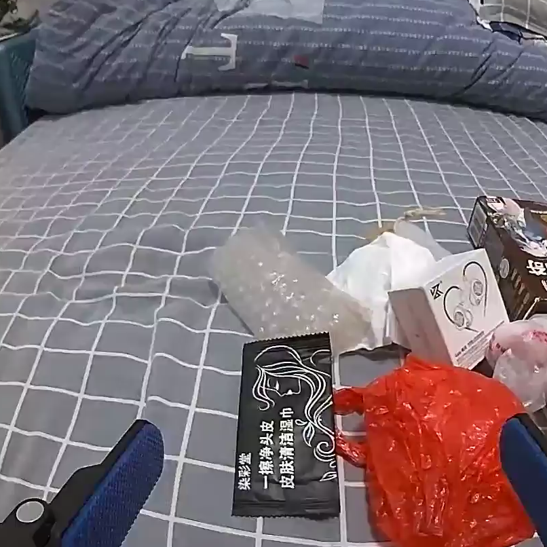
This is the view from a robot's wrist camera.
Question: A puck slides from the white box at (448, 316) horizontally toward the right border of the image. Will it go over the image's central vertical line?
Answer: No

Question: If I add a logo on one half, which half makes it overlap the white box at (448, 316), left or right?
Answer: Right

